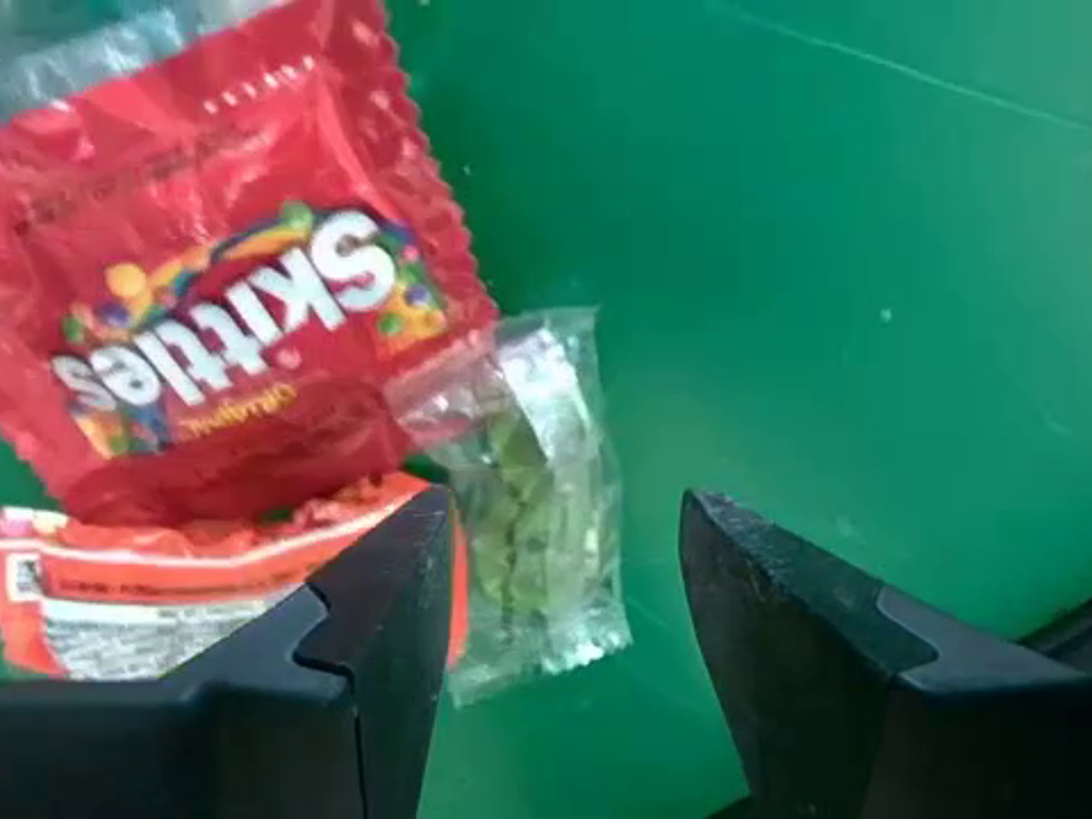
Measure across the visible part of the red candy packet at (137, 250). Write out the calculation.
Physical span ~ 6.9 cm
Endpoints: (72, 97), (249, 514)
Span in pixels = sqrt((249 - 72)**2 + (514 - 97)**2) = 453 px
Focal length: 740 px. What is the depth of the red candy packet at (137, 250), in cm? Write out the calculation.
Distance from the camera = focal length * physical span / span in pixels = 740 * 6.9 / 453 = 11.3 cm
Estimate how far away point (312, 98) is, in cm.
10.0
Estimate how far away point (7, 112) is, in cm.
10.3
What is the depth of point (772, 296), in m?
0.13
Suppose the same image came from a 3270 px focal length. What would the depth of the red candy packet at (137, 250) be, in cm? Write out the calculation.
Distance from the camera = focal length * physical span / span in pixels = 3270 * 6.9 / 453 = 49.8 cm
